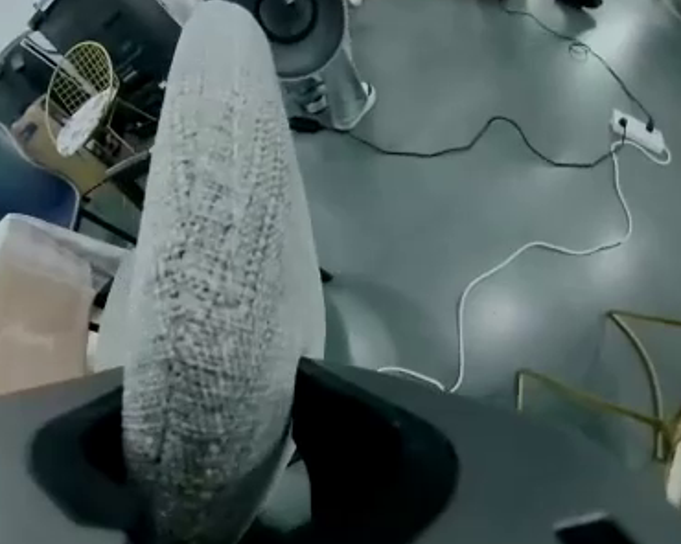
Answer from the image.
Between point (389, 45) and point (28, 212), the greater distance from the camera belongs to point (389, 45).
The camera's distance to point (103, 192) is greater than its distance to point (107, 250) by 68.4 cm.
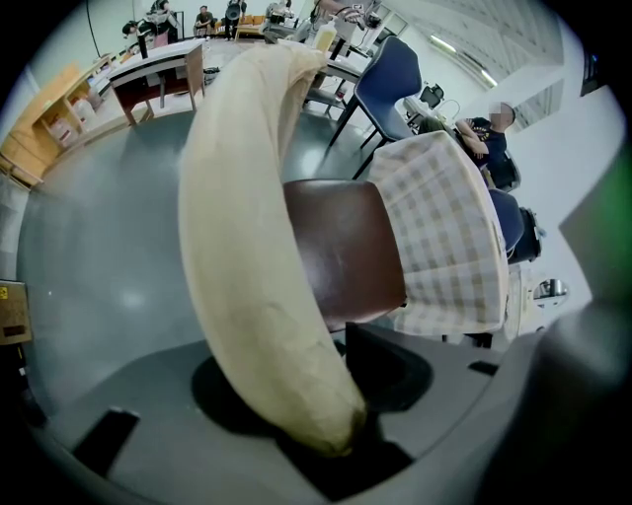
Between point (359, 208) and point (419, 204), the greater distance from the camera belongs to point (419, 204).
The camera's distance to point (430, 264) is greater than its distance to point (302, 189) by 12.9 cm.
